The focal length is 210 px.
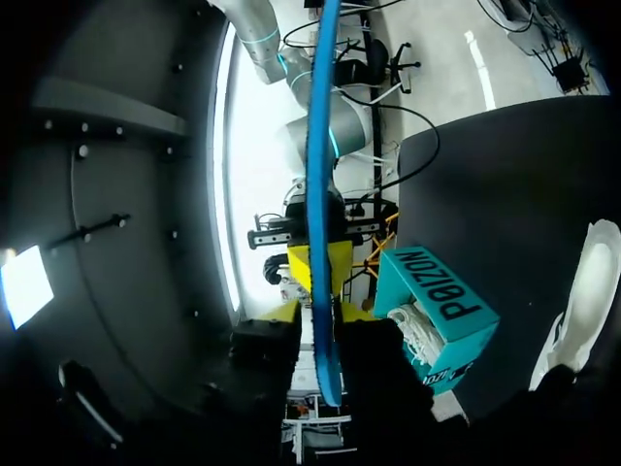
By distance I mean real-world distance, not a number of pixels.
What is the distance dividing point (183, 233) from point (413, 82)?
148.91 inches

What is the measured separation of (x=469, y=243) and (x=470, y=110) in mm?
1274

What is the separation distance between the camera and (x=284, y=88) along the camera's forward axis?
2.580 meters

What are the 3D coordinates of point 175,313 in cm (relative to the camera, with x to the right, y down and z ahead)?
(-210.2, 127.2, 236.4)

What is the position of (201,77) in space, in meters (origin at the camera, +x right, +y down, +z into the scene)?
(-1.835, -2.458, 2.242)

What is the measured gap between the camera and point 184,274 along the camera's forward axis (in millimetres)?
2771

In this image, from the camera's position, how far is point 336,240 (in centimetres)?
21.2

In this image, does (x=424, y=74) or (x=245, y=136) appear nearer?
(x=424, y=74)

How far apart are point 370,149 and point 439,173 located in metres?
2.749

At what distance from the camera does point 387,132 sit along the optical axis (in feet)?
8.614

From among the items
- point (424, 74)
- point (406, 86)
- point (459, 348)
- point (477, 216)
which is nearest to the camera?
point (459, 348)

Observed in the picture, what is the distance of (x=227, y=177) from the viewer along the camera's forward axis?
3013mm

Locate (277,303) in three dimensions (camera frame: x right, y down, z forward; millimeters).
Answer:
(-679, 1388, 3596)

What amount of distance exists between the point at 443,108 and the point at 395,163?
125.5 centimetres

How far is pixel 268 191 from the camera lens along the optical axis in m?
3.057

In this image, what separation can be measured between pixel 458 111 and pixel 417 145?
106.2 centimetres

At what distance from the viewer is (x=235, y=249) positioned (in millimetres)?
3354

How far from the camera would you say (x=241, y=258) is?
339.8 cm

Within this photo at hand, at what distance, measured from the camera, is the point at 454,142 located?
0.412m

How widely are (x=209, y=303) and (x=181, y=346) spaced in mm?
1013

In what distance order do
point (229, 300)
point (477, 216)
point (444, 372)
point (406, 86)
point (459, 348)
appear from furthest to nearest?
point (229, 300) > point (406, 86) > point (477, 216) > point (444, 372) > point (459, 348)

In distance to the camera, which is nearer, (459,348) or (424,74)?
(459,348)
